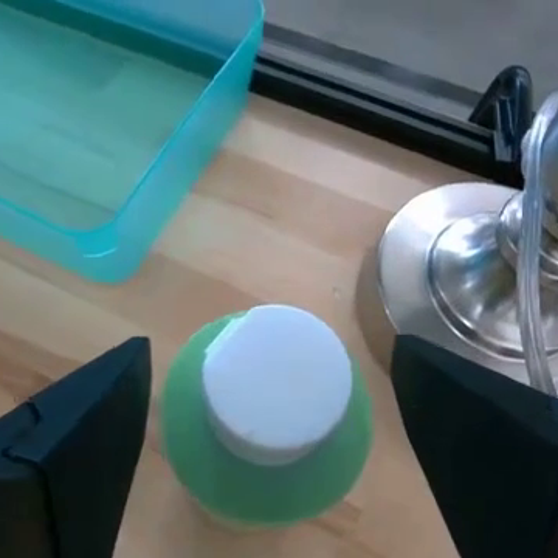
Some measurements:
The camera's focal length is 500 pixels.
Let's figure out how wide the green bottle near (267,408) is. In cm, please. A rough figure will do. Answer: Approximately 5 cm.
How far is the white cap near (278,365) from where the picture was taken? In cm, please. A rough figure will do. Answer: Approximately 9 cm.
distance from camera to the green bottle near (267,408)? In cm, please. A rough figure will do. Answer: Approximately 9 cm.
